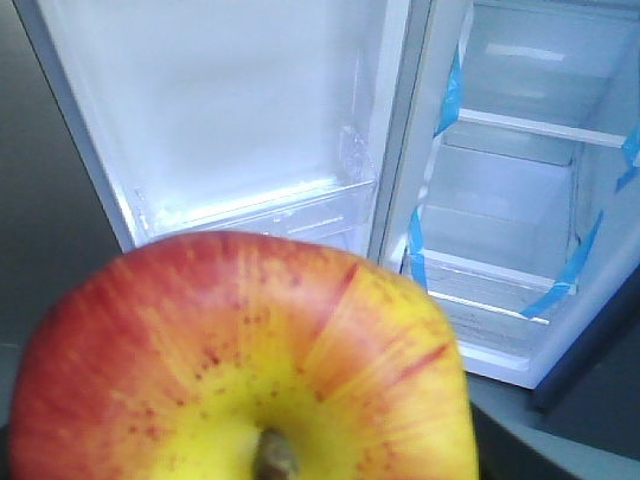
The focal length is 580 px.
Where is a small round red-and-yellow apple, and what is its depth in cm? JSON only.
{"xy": [241, 400], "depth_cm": 8.2}
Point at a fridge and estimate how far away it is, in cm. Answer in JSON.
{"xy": [452, 141], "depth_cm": 126.3}
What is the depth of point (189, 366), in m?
0.080
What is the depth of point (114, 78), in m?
0.542
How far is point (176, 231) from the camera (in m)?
0.711
